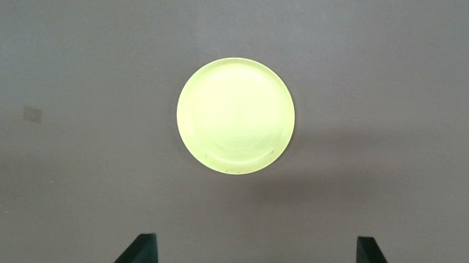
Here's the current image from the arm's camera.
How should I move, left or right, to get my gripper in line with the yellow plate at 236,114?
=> left
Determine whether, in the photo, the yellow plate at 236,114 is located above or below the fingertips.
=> above
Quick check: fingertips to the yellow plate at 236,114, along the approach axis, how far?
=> about 0.385 meters
